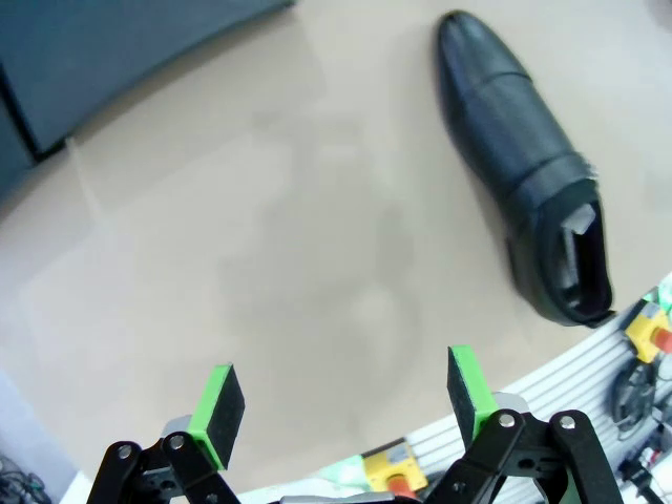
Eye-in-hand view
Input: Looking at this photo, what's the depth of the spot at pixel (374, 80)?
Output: 28.5 cm
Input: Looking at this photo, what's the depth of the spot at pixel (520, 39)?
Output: 28.0 cm
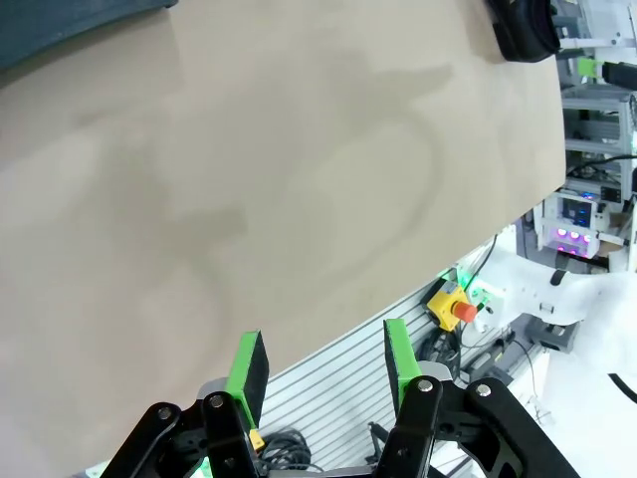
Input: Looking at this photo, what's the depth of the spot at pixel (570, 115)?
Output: 224.7 cm
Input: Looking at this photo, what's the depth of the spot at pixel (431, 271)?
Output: 51.4 cm
